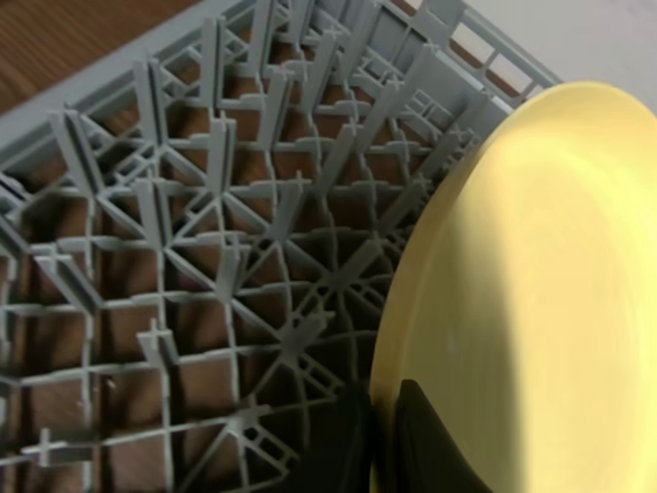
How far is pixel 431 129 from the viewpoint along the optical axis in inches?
15.08

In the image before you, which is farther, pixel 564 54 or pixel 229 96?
pixel 564 54

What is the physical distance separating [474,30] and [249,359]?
0.291 m

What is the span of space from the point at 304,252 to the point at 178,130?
0.127m

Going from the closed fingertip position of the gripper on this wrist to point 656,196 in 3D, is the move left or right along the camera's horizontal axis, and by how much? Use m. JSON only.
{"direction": "right", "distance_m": 0.126}

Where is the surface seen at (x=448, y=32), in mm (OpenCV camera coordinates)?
(97, -172, 349)

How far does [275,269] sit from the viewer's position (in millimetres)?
301

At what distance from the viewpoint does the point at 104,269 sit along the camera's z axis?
0.283 m

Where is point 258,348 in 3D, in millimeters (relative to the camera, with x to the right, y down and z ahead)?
(-42, 62, 274)

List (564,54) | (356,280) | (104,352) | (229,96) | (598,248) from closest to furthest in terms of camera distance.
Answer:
(598,248)
(104,352)
(356,280)
(229,96)
(564,54)

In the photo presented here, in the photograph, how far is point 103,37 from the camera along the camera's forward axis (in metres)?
0.353

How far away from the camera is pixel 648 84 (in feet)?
1.229

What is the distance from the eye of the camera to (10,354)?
0.246 meters

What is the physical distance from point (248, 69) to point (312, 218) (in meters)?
0.133

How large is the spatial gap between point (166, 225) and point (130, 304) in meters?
0.052

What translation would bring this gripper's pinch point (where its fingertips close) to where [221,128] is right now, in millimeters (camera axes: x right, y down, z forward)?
(-65, -97, 147)

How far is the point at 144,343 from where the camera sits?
19.9 cm

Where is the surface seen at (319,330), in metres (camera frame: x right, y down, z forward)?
(-0.005, 0.052, 0.275)

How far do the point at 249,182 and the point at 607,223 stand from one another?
0.761 feet

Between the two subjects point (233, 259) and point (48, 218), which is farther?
point (48, 218)

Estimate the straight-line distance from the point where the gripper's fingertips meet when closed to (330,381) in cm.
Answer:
19.5

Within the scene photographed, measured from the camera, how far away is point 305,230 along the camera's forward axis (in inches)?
12.55

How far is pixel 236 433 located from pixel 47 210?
176mm

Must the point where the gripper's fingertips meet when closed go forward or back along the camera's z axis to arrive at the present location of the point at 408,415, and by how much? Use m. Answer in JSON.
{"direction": "back", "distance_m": 0.021}

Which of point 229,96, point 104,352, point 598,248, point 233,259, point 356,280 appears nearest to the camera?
point 598,248

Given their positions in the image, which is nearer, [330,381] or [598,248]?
[598,248]

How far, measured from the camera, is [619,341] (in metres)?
0.173
